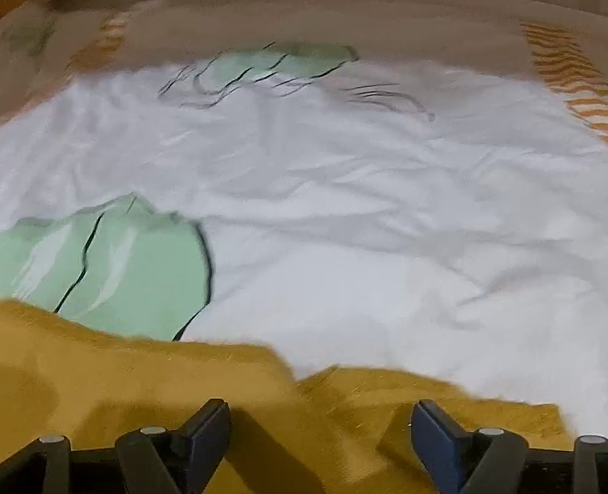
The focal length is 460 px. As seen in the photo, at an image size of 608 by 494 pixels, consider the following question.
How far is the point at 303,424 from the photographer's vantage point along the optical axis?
13.3cm

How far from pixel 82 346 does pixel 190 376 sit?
5.1 centimetres

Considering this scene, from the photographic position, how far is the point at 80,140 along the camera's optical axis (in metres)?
0.444

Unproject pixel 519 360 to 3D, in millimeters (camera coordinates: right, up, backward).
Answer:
(88, -45, -171)

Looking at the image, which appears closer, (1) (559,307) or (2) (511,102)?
(1) (559,307)

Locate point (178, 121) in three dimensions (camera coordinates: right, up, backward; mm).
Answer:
(-129, 131, -457)

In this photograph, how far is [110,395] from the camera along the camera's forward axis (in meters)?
0.147

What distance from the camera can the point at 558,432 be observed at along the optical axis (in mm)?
138

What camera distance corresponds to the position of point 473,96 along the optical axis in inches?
17.20

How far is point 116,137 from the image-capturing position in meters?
0.440

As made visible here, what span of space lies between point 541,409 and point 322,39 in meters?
0.663

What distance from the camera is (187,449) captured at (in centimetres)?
9.5

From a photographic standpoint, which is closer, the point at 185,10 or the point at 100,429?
the point at 100,429

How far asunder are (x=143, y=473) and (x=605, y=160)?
1.175 ft

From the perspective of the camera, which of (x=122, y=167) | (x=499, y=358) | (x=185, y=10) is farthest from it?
(x=185, y=10)

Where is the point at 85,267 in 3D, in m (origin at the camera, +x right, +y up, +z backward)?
(-0.129, -0.009, -0.254)

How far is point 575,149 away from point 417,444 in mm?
303

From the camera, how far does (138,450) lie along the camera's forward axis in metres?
0.082

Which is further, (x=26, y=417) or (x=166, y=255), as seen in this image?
(x=166, y=255)

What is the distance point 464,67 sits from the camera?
20.96 inches

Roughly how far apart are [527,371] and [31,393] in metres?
0.200

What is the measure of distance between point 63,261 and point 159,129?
0.222m

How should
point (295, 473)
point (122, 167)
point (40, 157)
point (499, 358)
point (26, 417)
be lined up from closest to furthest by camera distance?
point (295, 473) → point (26, 417) → point (499, 358) → point (122, 167) → point (40, 157)
